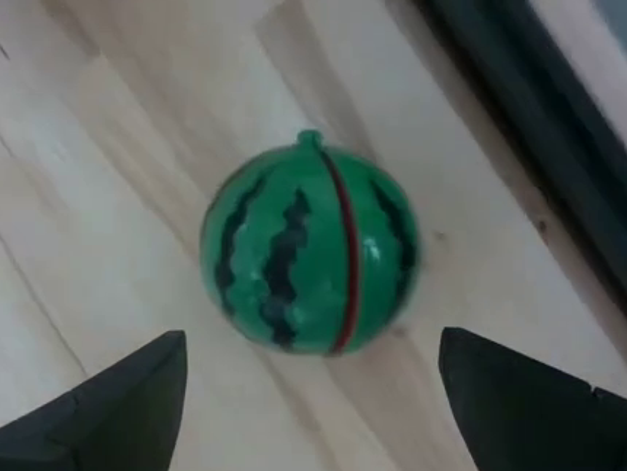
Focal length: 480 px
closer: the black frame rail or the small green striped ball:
small green striped ball
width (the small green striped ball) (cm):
6.3
